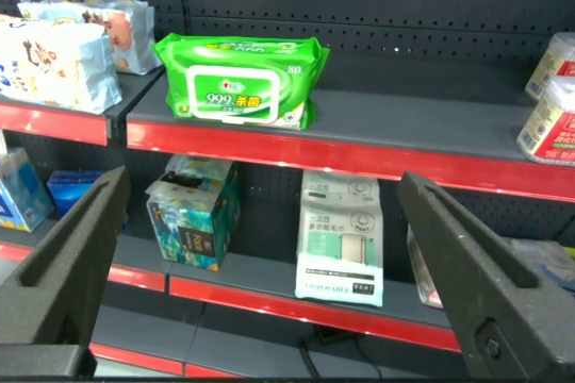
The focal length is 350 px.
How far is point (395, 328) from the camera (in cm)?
67.5
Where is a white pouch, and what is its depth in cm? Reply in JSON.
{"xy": [341, 236], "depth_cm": 70.8}
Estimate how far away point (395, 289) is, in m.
0.725
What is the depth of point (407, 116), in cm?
48.7
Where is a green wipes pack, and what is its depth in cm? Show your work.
Position in the image: (240, 81)
Opposite edges: (168, 81), (316, 83)
Size in pixels = sqrt((316 - 168)^2 + (83 - 81)^2) = 148 px
Actual size ≈ 18.1 cm
Distance = focal length * actual size / size in pixels = 350 * 18.1 / 148 = 42.8 cm
